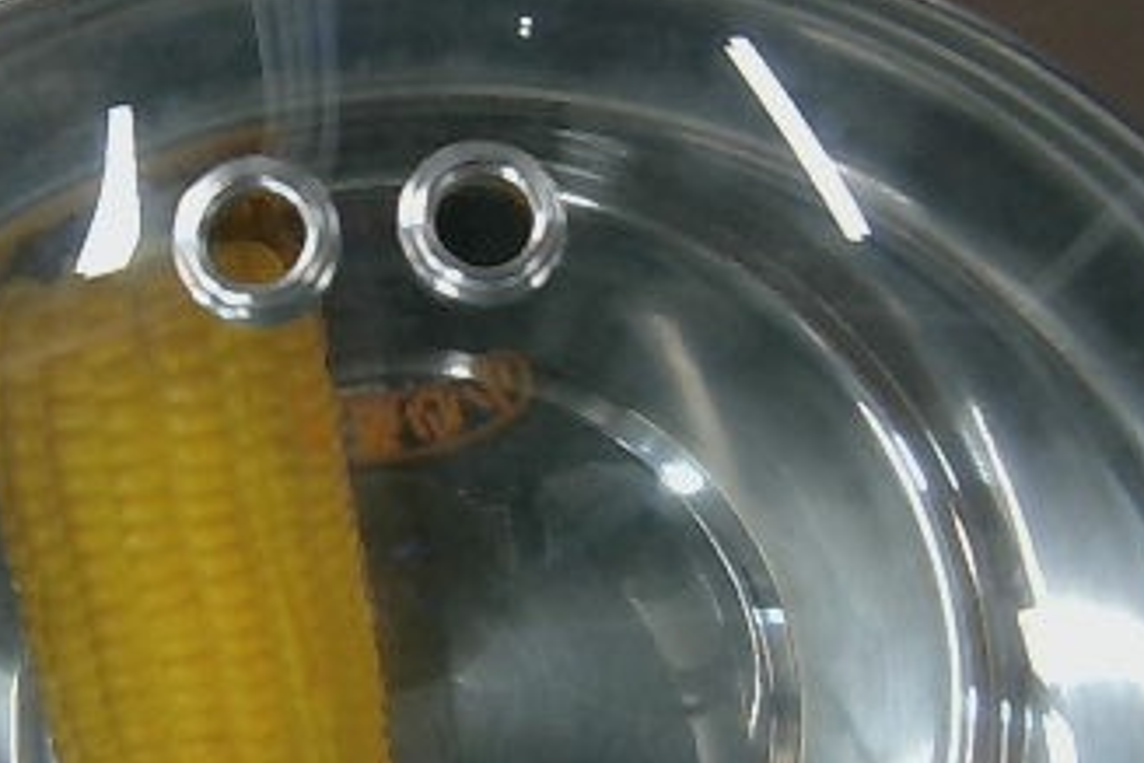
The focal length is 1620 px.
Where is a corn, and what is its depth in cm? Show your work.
Position in the image: (162, 460)
Edges: (28, 639), (361, 576)
Size in pixels = sqrt((361 - 28)^2 + (639 - 576)^2) = 339 px
Physical size ≈ 4.8 cm
Distance = focal length * physical size / size in pixels = 1620 * 4.8 / 339 = 22.9 cm
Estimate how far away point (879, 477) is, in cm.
25.4
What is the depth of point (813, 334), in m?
0.244
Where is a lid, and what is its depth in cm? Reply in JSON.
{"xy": [320, 362], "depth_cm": 23.0}
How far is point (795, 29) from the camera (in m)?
0.180
